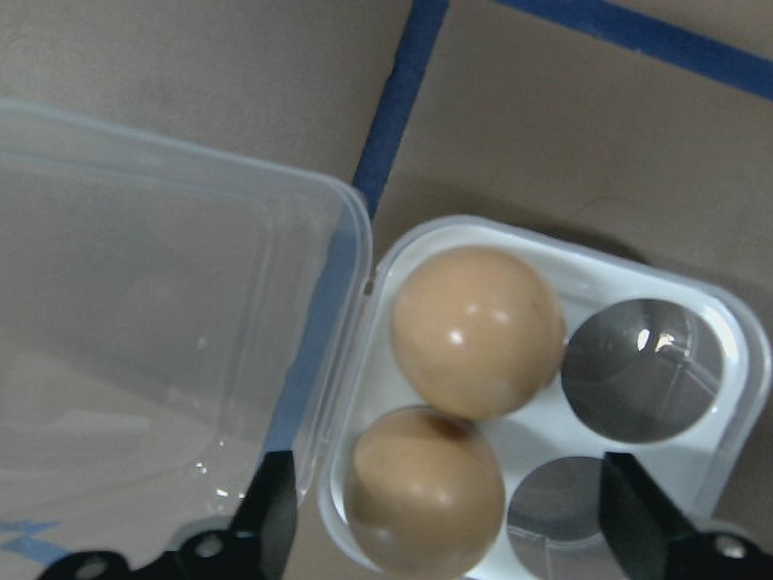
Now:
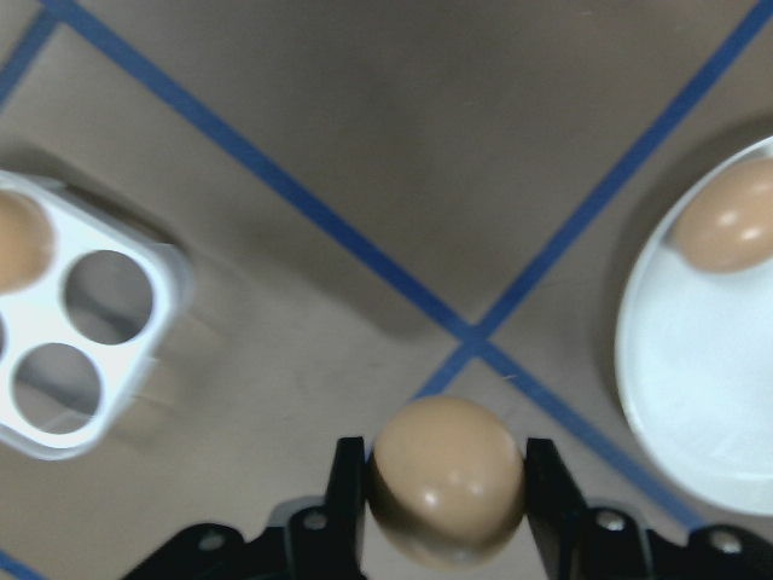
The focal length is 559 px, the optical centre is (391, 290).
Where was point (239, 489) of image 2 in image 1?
out of view
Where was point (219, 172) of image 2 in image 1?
[743, 114]
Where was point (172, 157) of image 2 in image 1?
[666, 118]
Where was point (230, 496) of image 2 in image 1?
out of view
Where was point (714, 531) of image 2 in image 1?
on the gripper
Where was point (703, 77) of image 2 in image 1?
out of view
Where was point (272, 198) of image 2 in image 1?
out of view
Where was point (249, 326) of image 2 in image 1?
out of view
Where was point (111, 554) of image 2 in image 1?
out of view
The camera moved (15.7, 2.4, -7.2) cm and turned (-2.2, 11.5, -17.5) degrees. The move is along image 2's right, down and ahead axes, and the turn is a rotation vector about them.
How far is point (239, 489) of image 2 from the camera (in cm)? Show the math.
Match in image 1: out of view, so can't triangulate
Depth ≈ 28.0 cm
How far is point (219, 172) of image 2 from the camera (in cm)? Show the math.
Match in image 1: (743, 114)
Lens distortion: small
Without the rotation = (743, 114) rotated by (2.2, -11.5, 17.5) degrees = (641, 198)
Disparity in x = 641 - 219 = 422 px
Pixels from centre = 641 - 391 = 250 px
Depth = (focal length · move right - pixels from centre · move ahead) / disparity = (559 · 15.7 - 250 · (-7.2)) / 422 = (8776.3 - (-1800)) / 422 = 10576.3 / 422 = 25.1 cm
